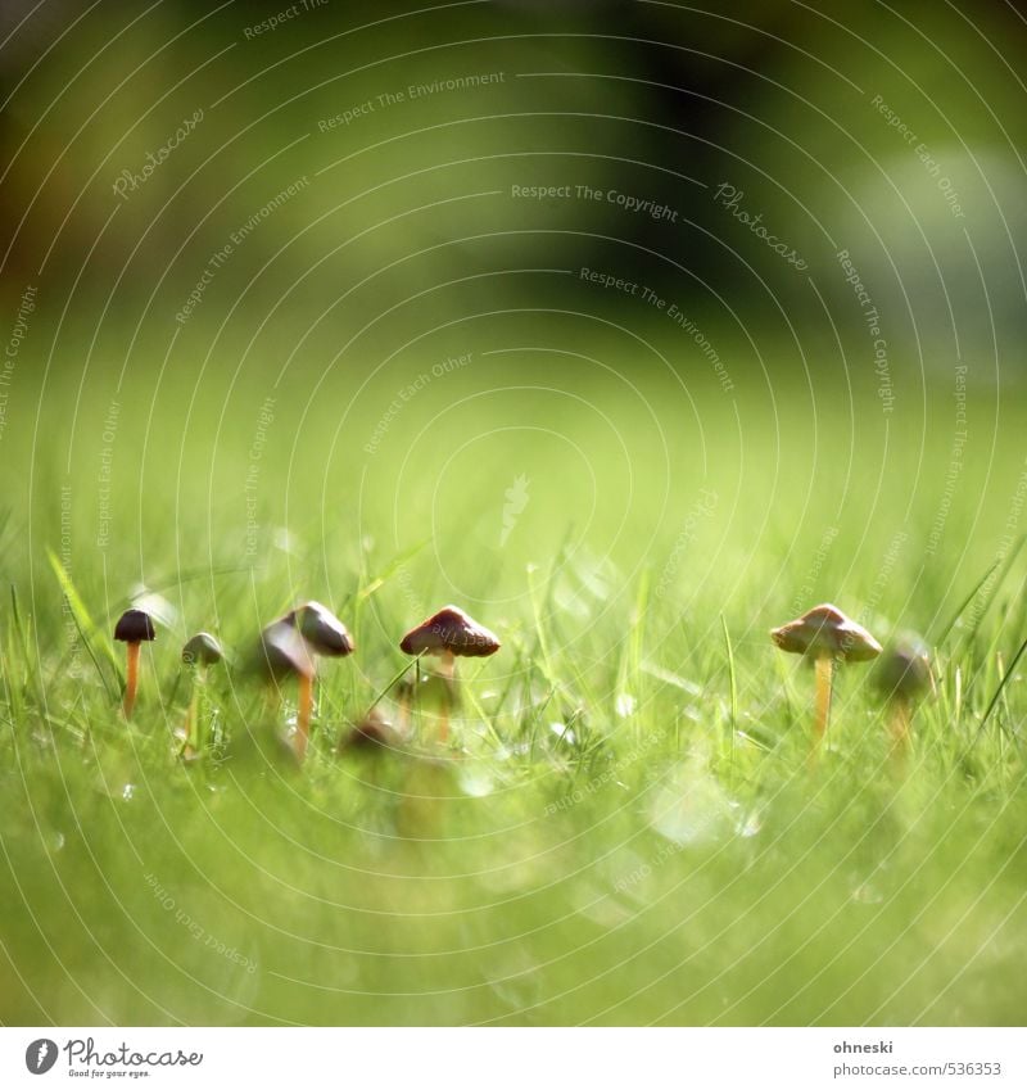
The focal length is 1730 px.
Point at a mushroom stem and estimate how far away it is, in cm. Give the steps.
Position in the image: (823, 696)
Endpoints: (815, 747), (826, 655)
Apparent span = √((826 - 815)² + (747 - 655)²) = 93 px
Actual span ≈ 1.9 cm
Depth = focal length × actual span / apparent span = 1730 × 1.9 / 93 = 35.3 cm
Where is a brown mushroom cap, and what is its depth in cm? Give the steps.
Position in the image: (827, 636)
Endpoints: (772, 629), (880, 645)
Apparent span = √((880 - 772)² + (645 - 629)²) = 109 px
Actual span ≈ 2.2 cm
Depth = focal length × actual span / apparent span = 1730 × 2.2 / 109 = 34.9 cm
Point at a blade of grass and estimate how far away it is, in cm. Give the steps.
Position in the image: (81, 620)
Endpoints: (48, 548), (116, 700)
Apparent span = √((116 - 48)² + (700 - 548)²) = 167 px
Actual span ≈ 3.6 cm
Depth = focal length × actual span / apparent span = 1730 × 3.6 / 167 = 37.3 cm
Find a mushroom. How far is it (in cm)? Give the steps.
Position in the image: (320, 645)
Endpoints: (301, 759), (320, 602)
Apparent span = √((320 - 301)² + (759 - 602)²) = 158 px
Actual span ≈ 3.1 cm
Depth = focal length × actual span / apparent span = 1730 × 3.1 / 158 = 33.9 cm
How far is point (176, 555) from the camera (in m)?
0.448
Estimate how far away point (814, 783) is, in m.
0.342
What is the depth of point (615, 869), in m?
0.333
